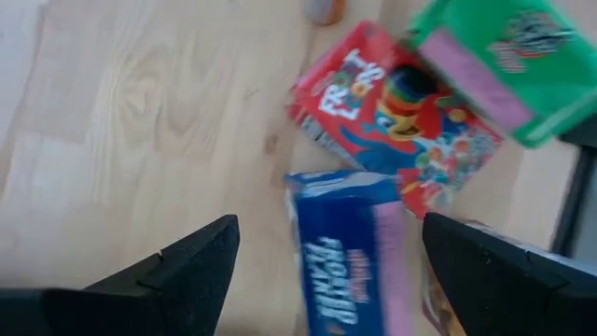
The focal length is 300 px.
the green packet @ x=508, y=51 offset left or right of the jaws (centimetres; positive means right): 7.1
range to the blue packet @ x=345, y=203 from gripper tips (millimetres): 10
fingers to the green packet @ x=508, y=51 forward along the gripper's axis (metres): 0.029
